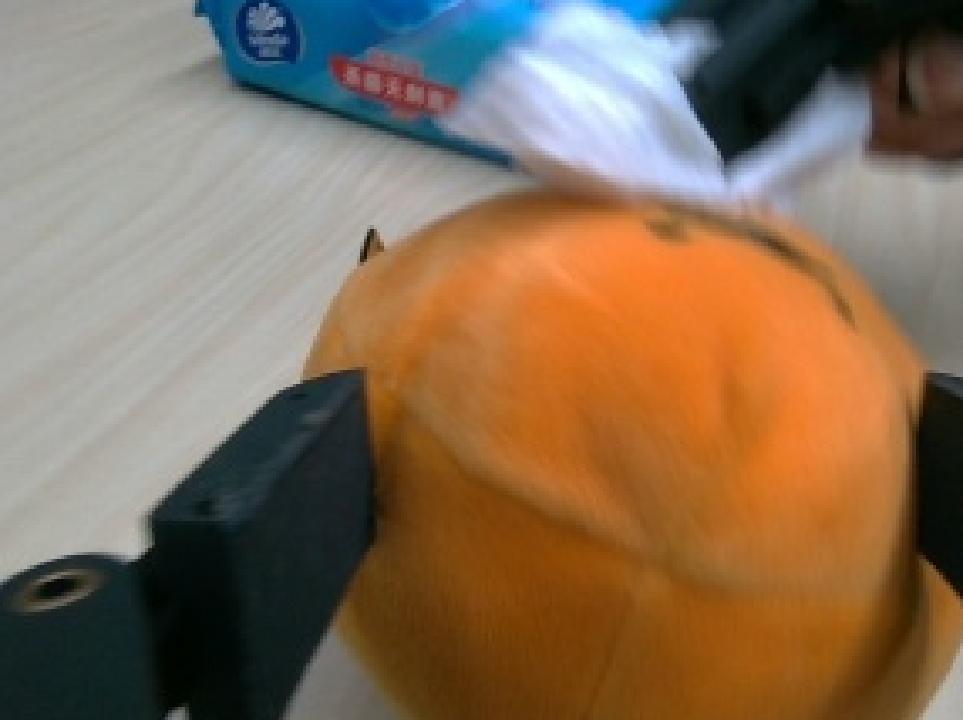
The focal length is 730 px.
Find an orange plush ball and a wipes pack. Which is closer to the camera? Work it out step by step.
Orange plush ball: pixel (648, 593), depth ≈ 7.9 cm
Wipes pack: pixel (365, 35), depth ≈ 29.7 cm
Comparison: 7.9 < 29.7
Closer to the camera: orange plush ball
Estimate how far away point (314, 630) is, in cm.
7.4
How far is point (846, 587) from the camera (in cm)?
8.3
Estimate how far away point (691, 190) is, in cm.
11.5
